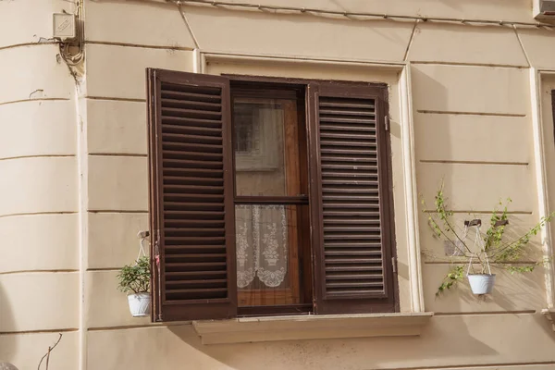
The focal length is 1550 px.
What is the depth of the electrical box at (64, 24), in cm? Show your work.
Endpoints: (64, 13), (64, 40)
True span ≈ 18.3 cm
Span in pixels = 40 − 13 = 27 px
Distance from the camera = focal length × true span ÷ span in pixels = 1550 × 18.3 ÷ 27 = 1050.6 cm
